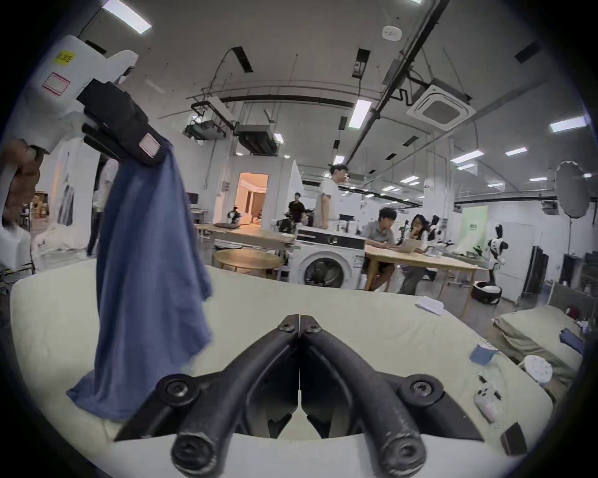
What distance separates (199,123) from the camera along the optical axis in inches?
163.03

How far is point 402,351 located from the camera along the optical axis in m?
0.420

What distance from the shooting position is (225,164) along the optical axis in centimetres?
560.6

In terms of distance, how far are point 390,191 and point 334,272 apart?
823.1 cm

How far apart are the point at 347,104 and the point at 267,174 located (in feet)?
12.599

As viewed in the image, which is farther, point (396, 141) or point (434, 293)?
point (396, 141)

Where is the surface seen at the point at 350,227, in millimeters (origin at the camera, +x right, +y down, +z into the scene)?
(440, -104, 1464)

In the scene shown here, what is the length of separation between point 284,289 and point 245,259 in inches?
39.18

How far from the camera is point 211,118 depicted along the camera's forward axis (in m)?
4.198

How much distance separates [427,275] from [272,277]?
3.742 meters

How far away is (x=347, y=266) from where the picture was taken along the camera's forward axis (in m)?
1.399

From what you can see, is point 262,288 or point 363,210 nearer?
point 262,288

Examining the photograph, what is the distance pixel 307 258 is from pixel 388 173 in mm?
8470

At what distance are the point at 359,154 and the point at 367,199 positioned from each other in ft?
7.806

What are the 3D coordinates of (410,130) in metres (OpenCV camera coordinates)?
(4.344, -4.251, 5.147)

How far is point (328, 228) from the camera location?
1.988 metres

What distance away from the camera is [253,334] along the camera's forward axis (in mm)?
458

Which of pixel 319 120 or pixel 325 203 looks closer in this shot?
pixel 325 203

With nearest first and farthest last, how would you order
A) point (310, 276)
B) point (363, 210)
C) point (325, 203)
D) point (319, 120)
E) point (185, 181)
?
point (310, 276) < point (325, 203) < point (185, 181) < point (319, 120) < point (363, 210)

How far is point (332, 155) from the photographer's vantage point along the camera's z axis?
7.910 m

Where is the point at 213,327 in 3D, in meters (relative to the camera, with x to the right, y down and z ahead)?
(-0.250, 0.259, 0.440)

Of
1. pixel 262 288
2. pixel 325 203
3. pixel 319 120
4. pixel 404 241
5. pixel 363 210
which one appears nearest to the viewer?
pixel 262 288

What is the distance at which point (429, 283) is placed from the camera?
3.250 m
